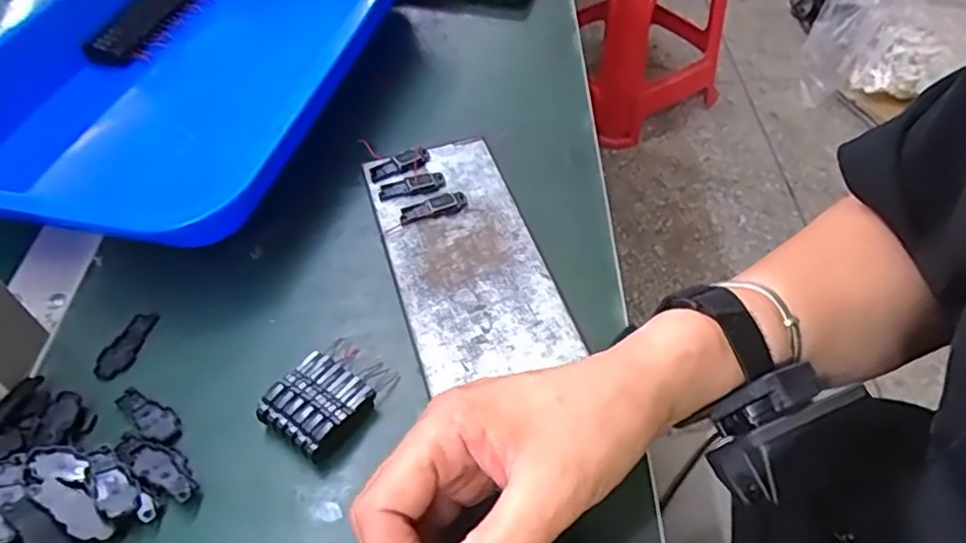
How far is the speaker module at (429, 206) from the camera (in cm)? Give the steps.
Edges: (400, 216), (467, 201)
Real span ~ 4.0 cm
Apparent span = sqrt((467 - 400)**2 + (216 - 201)**2) = 69 px
Focal length ~ 680 px
Distance = focal length * real span / apparent span = 680 * 4.0 / 69 = 39.4 cm
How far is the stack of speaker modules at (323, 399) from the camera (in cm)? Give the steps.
Edges: (342, 361), (282, 438)
Real span ~ 4.6 cm
Apparent span = sqrt((342 - 282)**2 + (438 - 361)**2) = 98 px
Distance = focal length * real span / apparent span = 680 * 4.6 / 98 = 31.9 cm
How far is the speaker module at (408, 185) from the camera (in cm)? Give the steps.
Edges: (379, 192), (445, 181)
Real span ~ 4.1 cm
Apparent span = sqrt((445 - 379)**2 + (192 - 181)**2) = 67 px
Distance = focal length * real span / apparent span = 680 * 4.1 / 67 = 41.6 cm
